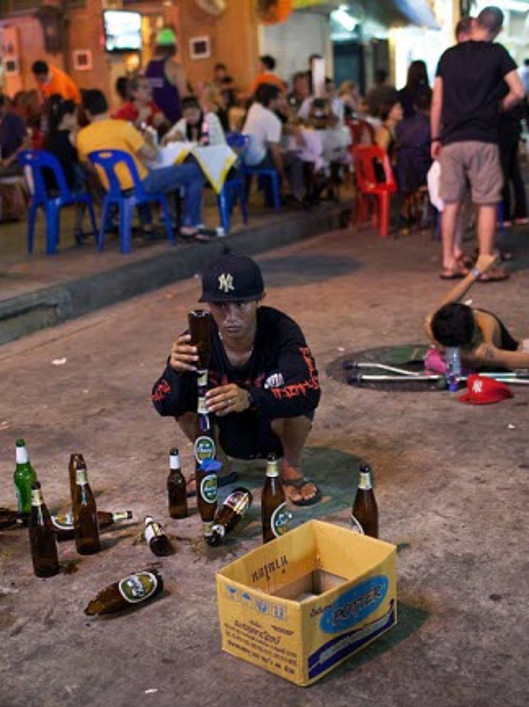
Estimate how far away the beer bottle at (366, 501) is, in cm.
384.2
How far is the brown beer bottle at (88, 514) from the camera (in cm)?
407.0
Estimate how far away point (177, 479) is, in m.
4.309
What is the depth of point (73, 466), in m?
4.125
